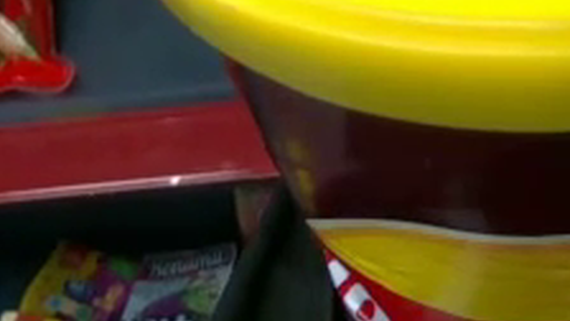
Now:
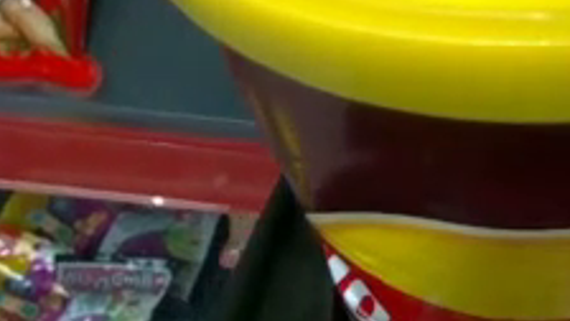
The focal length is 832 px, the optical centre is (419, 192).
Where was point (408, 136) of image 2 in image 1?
on the gripper
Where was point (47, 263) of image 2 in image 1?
out of view
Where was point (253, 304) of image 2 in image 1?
on the gripper
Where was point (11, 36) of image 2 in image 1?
out of view
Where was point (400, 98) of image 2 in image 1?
on the gripper
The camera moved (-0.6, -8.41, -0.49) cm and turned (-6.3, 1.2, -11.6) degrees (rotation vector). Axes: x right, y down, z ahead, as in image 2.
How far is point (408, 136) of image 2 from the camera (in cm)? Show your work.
Match in image 1: it moves with the camera, so can't triangulate
Estimated depth ~ 5.4 cm
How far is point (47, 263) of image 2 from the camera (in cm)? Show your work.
Match in image 1: out of view, so can't triangulate
Estimated depth ~ 79.2 cm
